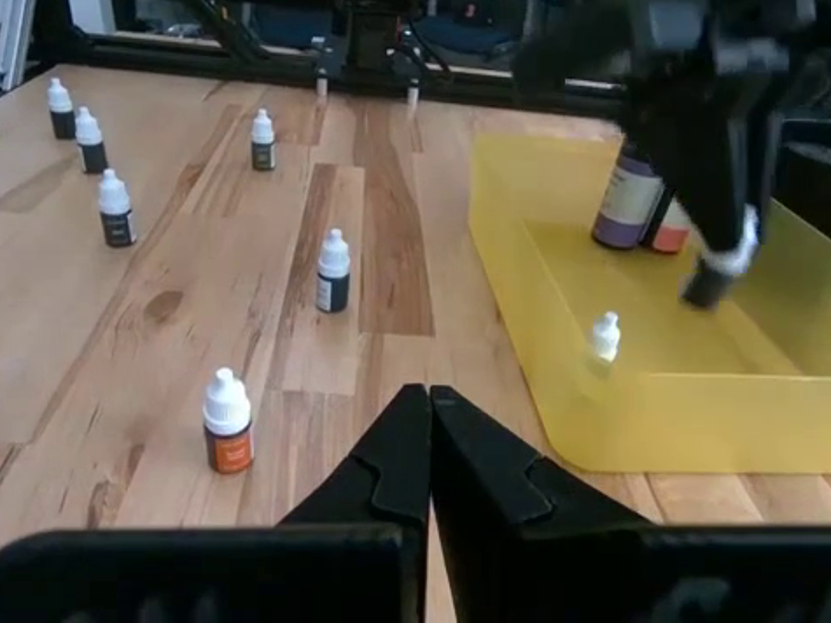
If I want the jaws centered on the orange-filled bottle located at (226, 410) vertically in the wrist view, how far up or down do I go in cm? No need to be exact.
down by 6 cm
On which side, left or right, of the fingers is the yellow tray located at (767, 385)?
right
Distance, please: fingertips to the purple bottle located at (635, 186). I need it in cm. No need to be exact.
36 cm
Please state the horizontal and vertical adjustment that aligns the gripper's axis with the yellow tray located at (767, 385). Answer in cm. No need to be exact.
right by 15 cm, down by 5 cm
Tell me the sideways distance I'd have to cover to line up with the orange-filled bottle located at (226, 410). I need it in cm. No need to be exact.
left by 7 cm
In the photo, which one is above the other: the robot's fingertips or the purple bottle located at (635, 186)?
the purple bottle located at (635, 186)
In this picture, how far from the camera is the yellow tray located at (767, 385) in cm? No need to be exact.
22 cm
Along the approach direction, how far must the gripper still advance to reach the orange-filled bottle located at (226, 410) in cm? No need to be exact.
10 cm
